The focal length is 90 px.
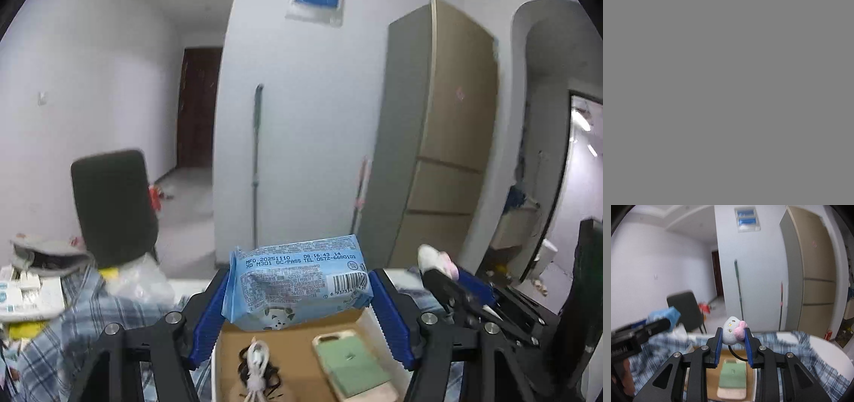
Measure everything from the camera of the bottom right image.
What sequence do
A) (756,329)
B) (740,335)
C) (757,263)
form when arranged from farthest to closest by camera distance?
(756,329), (757,263), (740,335)

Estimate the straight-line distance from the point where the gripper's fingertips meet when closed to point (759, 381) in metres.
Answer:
0.207

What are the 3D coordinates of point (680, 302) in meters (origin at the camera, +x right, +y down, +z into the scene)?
(-0.572, -0.039, 0.932)

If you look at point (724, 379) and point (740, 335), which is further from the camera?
point (724, 379)

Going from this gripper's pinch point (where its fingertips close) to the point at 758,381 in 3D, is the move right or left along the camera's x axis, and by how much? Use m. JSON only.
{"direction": "right", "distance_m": 0.075}

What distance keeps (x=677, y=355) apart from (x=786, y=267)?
137.8 cm

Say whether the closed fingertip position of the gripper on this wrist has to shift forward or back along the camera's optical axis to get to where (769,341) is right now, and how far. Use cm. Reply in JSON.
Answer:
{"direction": "forward", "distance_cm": 21.6}

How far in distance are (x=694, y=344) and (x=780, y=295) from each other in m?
1.227

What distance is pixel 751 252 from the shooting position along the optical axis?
108.8 cm

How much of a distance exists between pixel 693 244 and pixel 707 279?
147.2 cm

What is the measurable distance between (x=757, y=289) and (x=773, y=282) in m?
0.259

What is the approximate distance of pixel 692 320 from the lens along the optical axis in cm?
107.0

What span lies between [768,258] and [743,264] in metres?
0.352

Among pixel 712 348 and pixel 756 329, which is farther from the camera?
pixel 756 329

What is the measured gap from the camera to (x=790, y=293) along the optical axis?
1078 millimetres

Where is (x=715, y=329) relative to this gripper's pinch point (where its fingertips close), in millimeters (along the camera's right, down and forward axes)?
(-340, 448, 1735)

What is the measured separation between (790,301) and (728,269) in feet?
3.159

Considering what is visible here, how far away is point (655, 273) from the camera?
126.0 centimetres

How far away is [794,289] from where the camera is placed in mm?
909

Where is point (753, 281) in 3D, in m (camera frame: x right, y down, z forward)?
(0.298, -0.336, 1.221)

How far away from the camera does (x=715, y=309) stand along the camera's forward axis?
2.947 meters

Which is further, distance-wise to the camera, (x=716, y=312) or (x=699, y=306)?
(x=716, y=312)

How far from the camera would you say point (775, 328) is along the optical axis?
1375 mm

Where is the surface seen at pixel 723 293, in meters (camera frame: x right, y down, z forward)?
(-0.394, -0.579, 4.196)

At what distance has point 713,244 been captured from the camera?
3358 millimetres

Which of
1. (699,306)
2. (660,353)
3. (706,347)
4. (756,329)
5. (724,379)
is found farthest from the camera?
(699,306)

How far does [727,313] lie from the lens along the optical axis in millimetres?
1465
